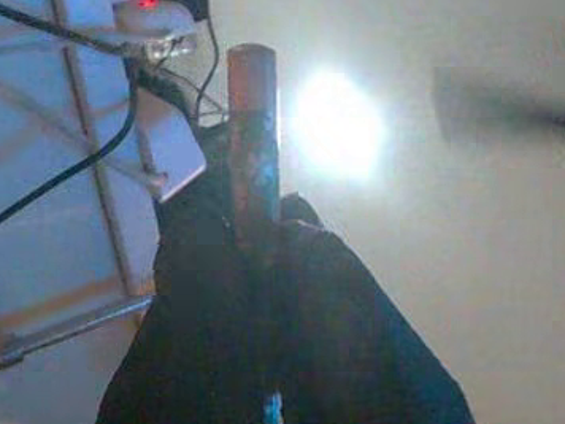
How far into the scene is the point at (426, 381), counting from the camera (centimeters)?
Around 6.8 cm.
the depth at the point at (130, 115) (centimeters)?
Around 49.8 cm.
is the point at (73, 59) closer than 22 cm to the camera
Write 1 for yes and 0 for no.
0
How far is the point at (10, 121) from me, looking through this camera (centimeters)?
Around 49.1 cm.
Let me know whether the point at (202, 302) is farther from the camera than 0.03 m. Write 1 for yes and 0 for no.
1
